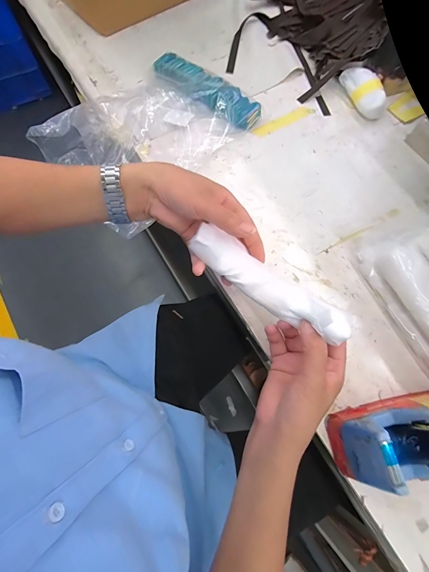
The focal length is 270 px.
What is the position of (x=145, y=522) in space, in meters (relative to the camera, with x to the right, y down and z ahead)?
(-0.059, 0.205, 0.236)

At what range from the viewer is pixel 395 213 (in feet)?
1.584

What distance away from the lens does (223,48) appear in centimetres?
59.1

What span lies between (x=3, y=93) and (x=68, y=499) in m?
1.905

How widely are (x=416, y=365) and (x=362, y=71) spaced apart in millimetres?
562

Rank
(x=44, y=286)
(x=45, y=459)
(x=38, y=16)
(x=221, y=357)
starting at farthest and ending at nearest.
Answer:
(x=44, y=286)
(x=38, y=16)
(x=221, y=357)
(x=45, y=459)

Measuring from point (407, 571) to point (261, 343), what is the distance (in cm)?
31.1

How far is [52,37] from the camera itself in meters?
0.593

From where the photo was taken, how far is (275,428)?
27.6cm

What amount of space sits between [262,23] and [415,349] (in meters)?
0.733

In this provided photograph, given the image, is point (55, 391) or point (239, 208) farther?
point (239, 208)

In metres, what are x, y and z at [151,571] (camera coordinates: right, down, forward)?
(-0.049, 0.220, 0.210)

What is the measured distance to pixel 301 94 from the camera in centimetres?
56.5

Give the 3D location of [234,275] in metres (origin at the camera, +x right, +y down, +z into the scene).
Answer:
(0.024, -0.013, 0.328)

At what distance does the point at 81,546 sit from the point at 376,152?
684 millimetres

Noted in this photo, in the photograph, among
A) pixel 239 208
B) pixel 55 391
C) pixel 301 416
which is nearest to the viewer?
pixel 55 391

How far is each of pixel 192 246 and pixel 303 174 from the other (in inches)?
11.78

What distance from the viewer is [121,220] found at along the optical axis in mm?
328

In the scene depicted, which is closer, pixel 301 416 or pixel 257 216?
pixel 301 416

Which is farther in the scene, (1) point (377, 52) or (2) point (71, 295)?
(2) point (71, 295)

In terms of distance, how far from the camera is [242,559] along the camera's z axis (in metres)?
0.266

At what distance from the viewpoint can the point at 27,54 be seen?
126.0 cm

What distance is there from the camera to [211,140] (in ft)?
1.628
